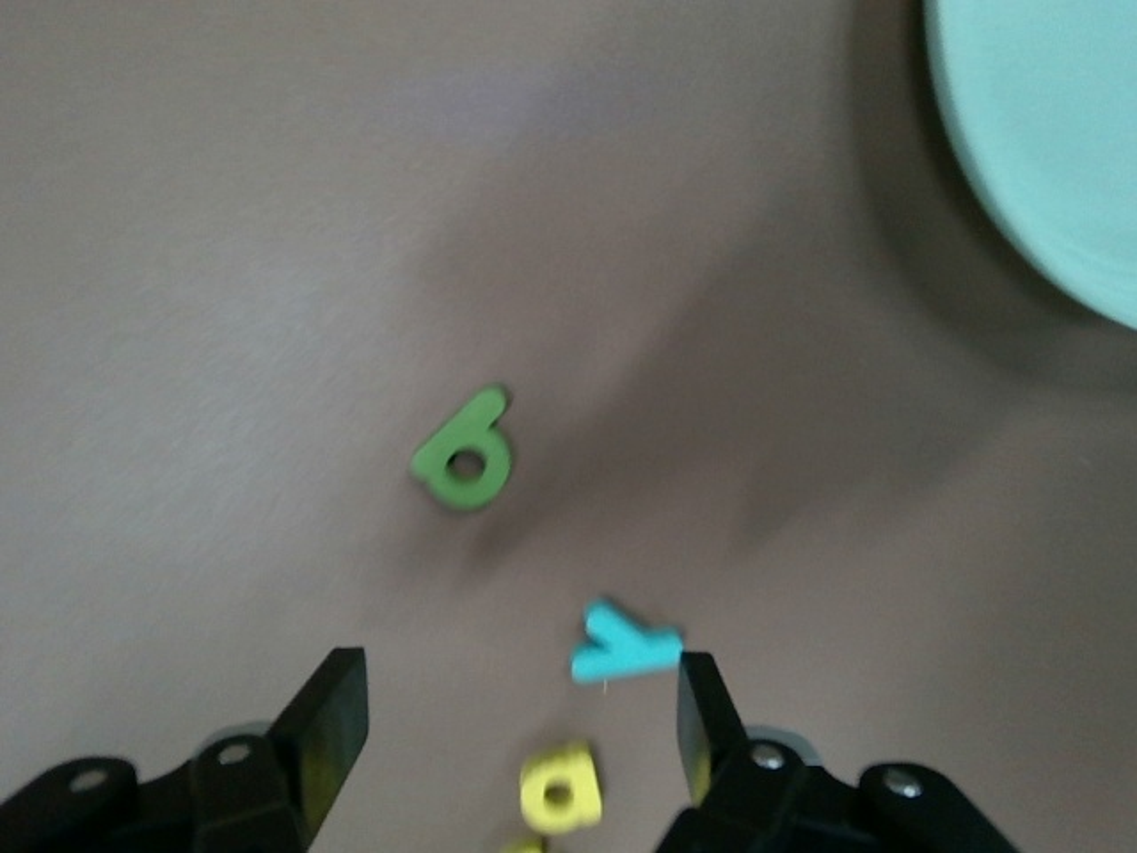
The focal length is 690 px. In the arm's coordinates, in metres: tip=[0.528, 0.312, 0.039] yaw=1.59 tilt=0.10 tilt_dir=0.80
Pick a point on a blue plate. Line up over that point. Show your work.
Blue plate: at (1036, 75)
Spot straight below the gripper: (525, 594)
Offset right in the picture ~ 0.143 m
Offset up in the picture ~ 0.148 m
Picture right, in the arm's axes = (cos(yaw), sin(yaw)) = (cos(1.59), sin(1.59)) = (-0.019, 1.000)
Picture up, in the arm's axes = (-sin(yaw), cos(yaw)) = (-1.000, -0.019)
Move = offset right * picture right + offset up * picture up = 0.143 * (-0.019, 1.000) + 0.148 * (-1.000, -0.019) = (-0.151, 0.140) m
Goal = tip + move = (0.528, 0.312) + (-0.151, 0.140) = (0.377, 0.452) m
Length of the move = sqrt((-0.151)**2 + 0.140**2) = 0.206 m
Lined up to begin with (within 0.02 m)? 0.206 >= 0.02, so no
